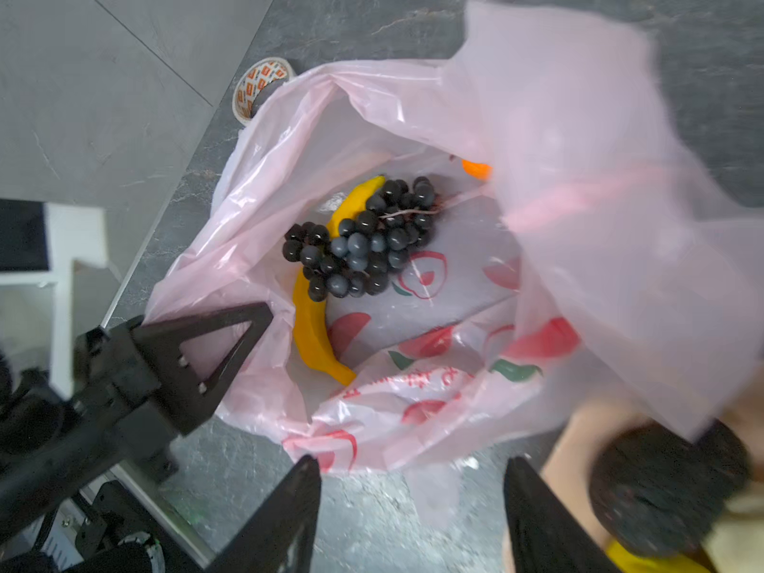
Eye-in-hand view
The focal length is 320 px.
> Would the gripper still be short of the yellow banana at x=316, y=327 after advancing 10 centimeters in the direction it points?
yep
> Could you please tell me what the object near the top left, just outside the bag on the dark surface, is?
It is a roll of tape with an orange and white pattern.
> What advance is still needed to bring the fingertips level with the dark avocado at x=668, y=486?
about 4.4 centimeters
> Which side of the fingers is the yellow banana at x=316, y=327 on, and how far over?
left 9.0 centimeters
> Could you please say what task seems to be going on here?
The robot seems to be packing items into a plastic bag or taking them out of it.
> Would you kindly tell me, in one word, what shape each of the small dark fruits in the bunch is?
Round
